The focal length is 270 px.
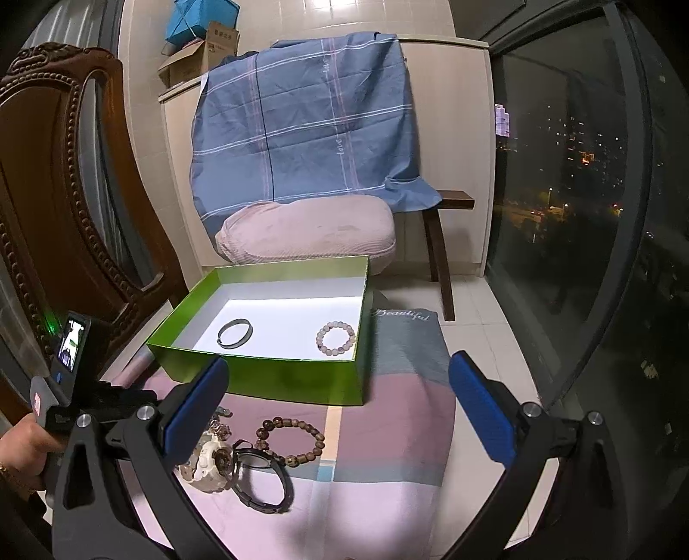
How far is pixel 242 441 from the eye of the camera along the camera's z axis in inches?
8.89

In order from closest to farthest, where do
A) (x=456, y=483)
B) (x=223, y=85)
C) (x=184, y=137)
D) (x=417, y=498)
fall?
(x=417, y=498)
(x=456, y=483)
(x=223, y=85)
(x=184, y=137)

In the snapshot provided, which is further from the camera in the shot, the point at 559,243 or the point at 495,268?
the point at 495,268

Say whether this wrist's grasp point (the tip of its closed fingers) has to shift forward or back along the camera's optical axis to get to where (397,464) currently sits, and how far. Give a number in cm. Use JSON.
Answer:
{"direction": "forward", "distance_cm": 6.0}

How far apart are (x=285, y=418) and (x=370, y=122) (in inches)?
39.12

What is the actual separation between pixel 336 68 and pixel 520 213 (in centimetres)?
89.9

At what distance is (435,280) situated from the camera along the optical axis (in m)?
1.18

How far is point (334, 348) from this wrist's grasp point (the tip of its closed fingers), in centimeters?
20.8

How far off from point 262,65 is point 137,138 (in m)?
0.67

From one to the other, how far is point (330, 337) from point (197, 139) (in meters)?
1.07

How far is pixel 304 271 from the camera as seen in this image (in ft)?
1.36

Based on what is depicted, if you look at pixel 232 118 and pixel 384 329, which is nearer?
pixel 384 329

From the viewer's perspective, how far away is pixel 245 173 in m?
0.97

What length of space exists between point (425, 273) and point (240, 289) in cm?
96.1

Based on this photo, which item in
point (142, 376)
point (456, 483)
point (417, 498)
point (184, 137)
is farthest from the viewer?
point (184, 137)

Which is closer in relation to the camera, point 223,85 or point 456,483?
point 456,483

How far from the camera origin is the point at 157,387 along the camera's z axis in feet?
0.96

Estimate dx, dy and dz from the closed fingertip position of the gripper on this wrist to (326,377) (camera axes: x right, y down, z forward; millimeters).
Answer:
(-14, 52, 103)

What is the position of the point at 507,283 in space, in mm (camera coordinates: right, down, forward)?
(707, 12, 961)

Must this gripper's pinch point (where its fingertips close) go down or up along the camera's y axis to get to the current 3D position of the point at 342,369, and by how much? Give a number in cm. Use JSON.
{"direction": "down", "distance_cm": 4.1}

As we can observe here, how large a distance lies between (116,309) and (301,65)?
1.04 m

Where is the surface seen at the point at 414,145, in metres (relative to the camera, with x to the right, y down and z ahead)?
(0.285, -0.520, 0.901)

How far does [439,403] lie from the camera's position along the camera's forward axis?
25.9 centimetres

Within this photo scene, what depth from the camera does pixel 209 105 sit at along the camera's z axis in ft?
2.90

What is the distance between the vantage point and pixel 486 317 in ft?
3.10

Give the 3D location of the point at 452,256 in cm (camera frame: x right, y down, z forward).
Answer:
(52.6, -11.4, 116.3)

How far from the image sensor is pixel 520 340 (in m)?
0.80
